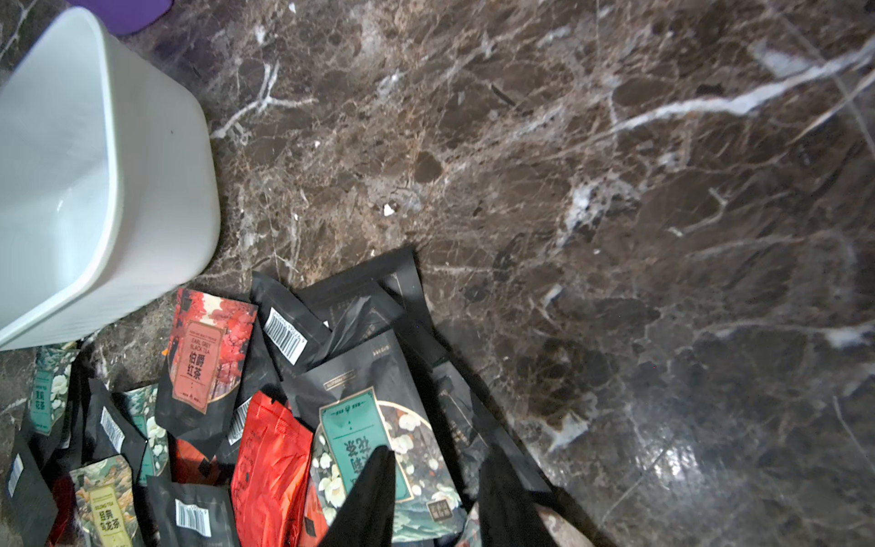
Prompt: To tow the white storage box located at (x=110, y=198) closer to the centre of the photo, which side of it should the rope be tied to, left or right?
Response: right

Prompt: If only the right half of the picture were kept, would the part of the barcoded tea bag located at (x=105, y=479) be cropped out?
Response: yes

Prompt: Hit the barcoded tea bag located at (x=105, y=479) from its right side, as seen in the image: would it move toward the picture's middle?
Response: no

